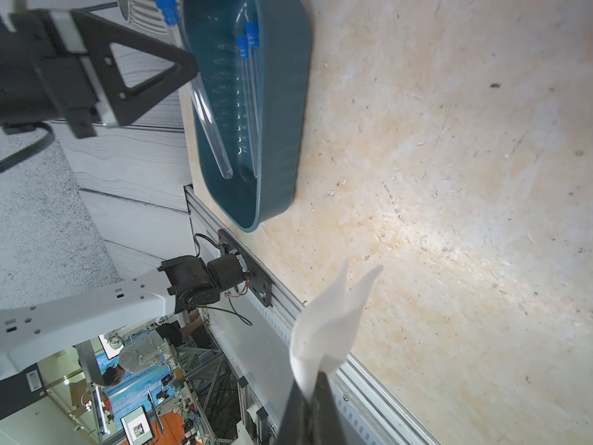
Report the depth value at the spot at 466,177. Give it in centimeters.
About 17.1 centimetres
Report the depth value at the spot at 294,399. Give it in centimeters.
About 7.6 centimetres
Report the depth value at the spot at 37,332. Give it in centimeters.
About 30.7 centimetres
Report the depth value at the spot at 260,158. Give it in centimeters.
About 25.2 centimetres
